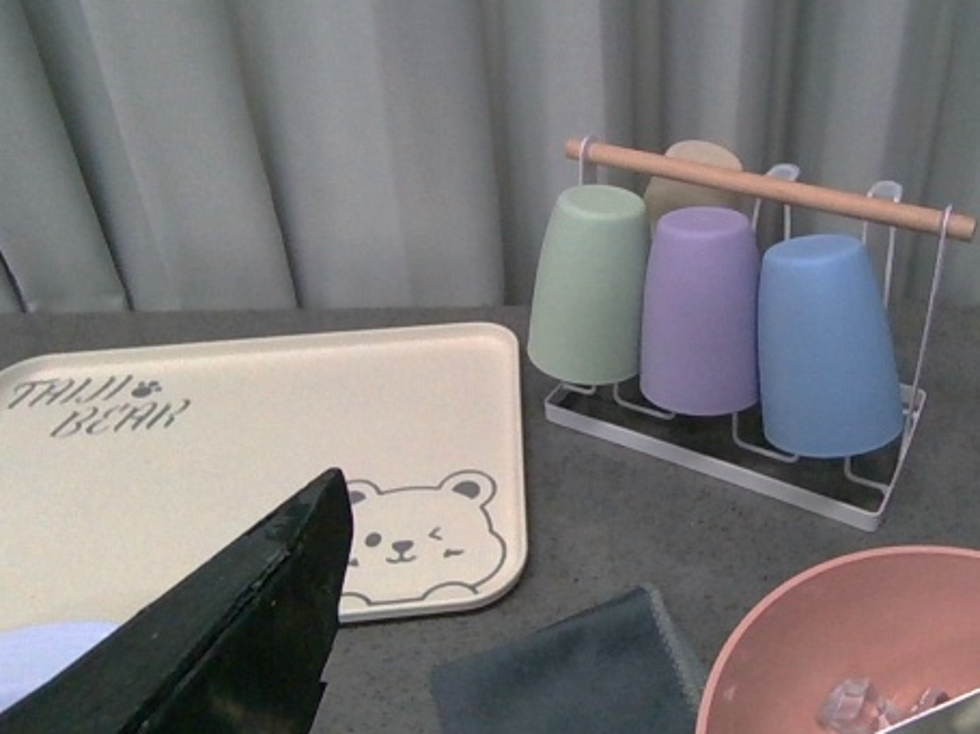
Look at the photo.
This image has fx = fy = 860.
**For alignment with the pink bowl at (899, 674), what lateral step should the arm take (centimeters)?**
right: 11

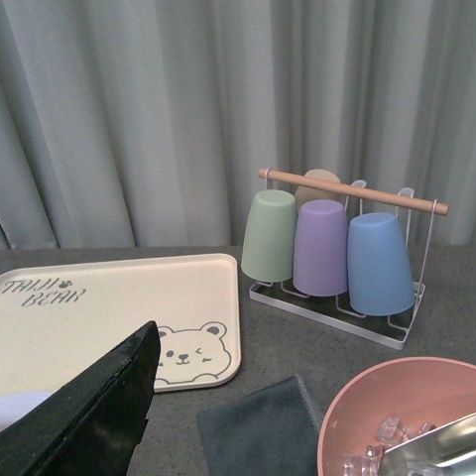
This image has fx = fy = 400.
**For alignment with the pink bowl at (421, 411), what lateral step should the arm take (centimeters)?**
right: 12

